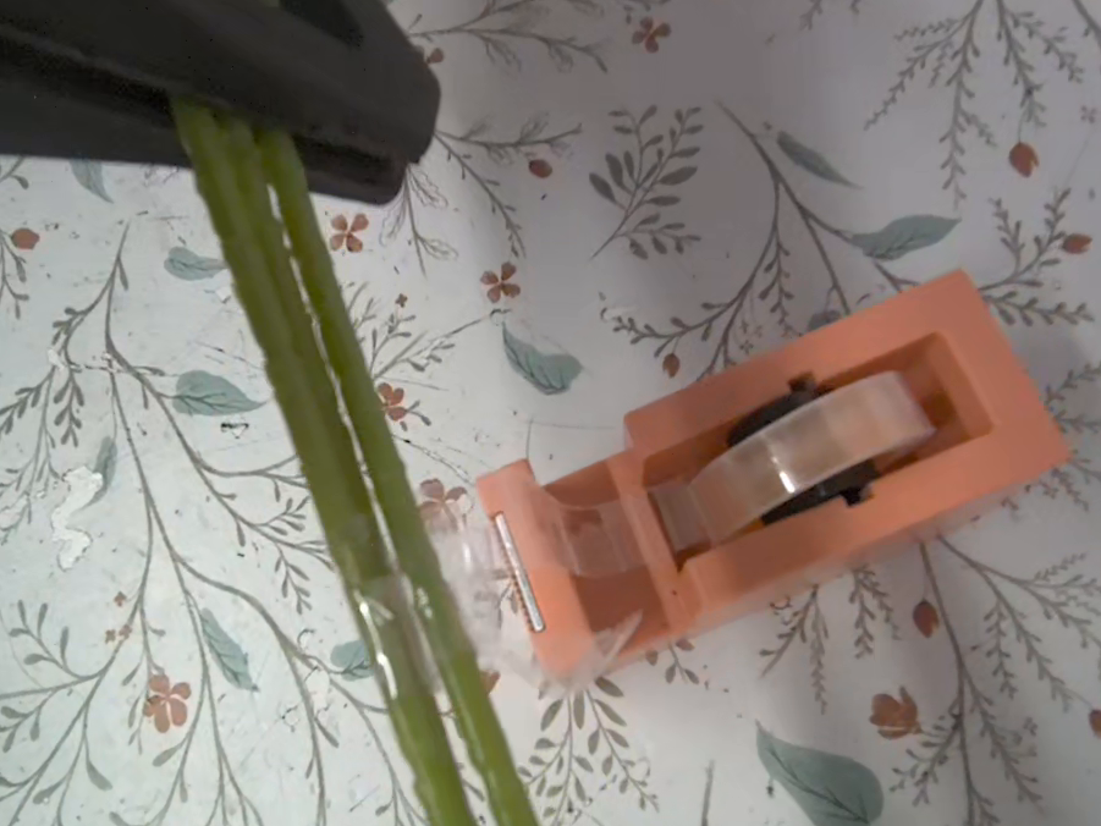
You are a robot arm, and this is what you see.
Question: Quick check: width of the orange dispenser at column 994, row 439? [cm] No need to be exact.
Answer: 5 cm

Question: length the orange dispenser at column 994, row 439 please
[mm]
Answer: 112 mm

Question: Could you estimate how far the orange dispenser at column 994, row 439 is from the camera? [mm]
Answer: 165 mm

